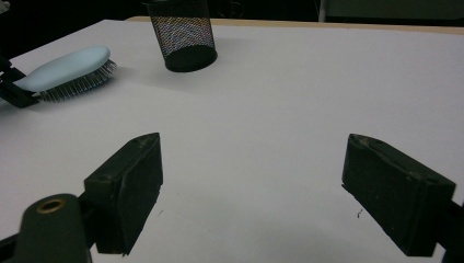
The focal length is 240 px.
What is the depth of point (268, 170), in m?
0.199
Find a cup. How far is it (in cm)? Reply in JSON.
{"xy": [180, 16], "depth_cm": 29.7}
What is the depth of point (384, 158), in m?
0.075
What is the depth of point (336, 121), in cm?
23.2
